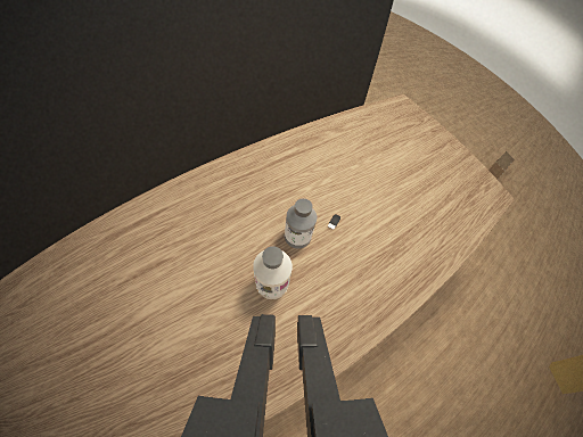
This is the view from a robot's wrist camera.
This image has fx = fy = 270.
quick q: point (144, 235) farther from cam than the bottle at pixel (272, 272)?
yes

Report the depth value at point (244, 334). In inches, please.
approximately 17.4 inches

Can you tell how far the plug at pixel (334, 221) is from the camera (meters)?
approximately 0.565 meters

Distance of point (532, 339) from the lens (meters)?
approximately 1.050 meters

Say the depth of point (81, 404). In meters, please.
approximately 0.324 meters

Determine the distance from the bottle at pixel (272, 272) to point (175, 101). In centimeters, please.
approximately 52.6 centimeters

